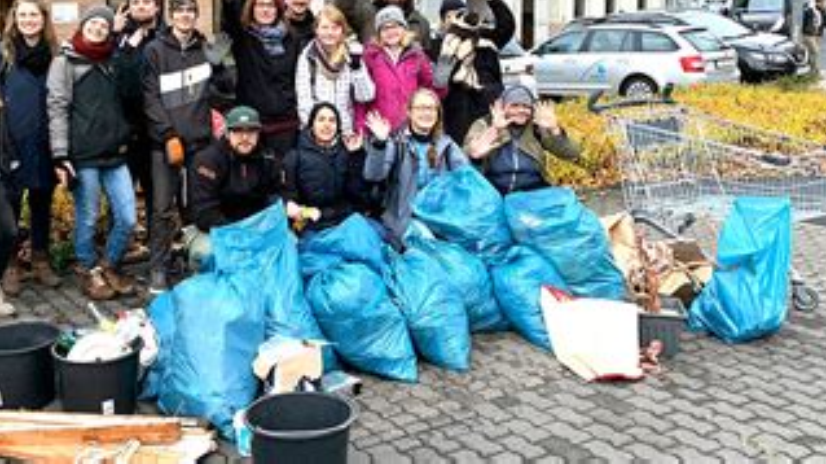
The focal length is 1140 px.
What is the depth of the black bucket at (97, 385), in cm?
458.2
